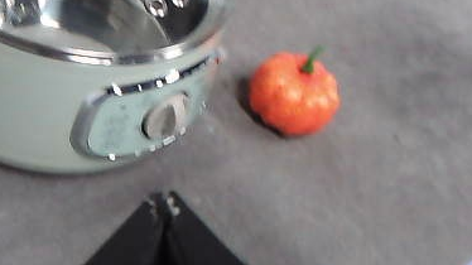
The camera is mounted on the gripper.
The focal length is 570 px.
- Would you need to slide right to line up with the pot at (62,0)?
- No
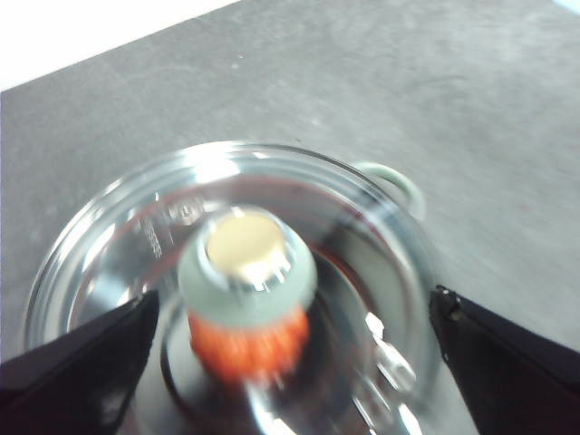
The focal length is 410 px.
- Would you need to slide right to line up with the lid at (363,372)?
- Yes
